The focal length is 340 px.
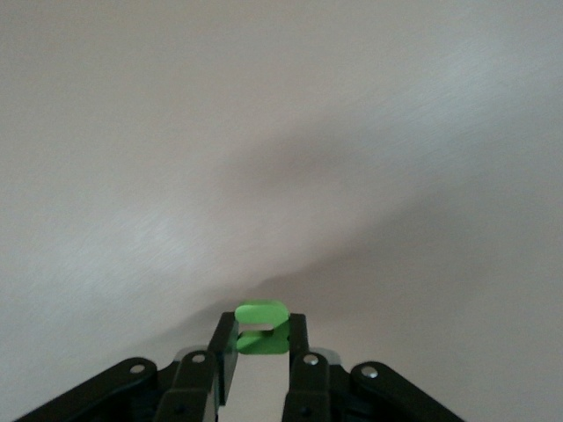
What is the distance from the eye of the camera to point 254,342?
15.4cm

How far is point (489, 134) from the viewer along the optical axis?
0.191 metres

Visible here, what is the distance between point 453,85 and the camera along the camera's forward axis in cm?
18.9

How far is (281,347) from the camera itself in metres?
0.154

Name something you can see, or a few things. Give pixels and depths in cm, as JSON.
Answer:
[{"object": "green letter", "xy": [260, 316], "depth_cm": 15.3}]

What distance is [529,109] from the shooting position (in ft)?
0.629

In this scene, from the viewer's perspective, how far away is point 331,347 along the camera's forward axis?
191mm

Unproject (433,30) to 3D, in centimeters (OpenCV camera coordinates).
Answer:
(8.3, -10.2, 18.7)

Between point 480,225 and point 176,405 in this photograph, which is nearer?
point 176,405

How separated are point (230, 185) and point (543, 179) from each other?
0.178 meters

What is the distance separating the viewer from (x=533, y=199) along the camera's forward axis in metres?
0.194

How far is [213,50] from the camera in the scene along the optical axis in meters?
0.182

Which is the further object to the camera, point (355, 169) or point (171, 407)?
point (355, 169)

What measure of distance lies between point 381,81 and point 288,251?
0.349ft

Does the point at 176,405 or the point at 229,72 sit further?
the point at 229,72

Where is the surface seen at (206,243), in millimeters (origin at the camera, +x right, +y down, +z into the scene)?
(-42, 15, 185)

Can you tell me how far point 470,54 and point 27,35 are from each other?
9.36 inches

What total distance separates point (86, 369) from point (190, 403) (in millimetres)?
128
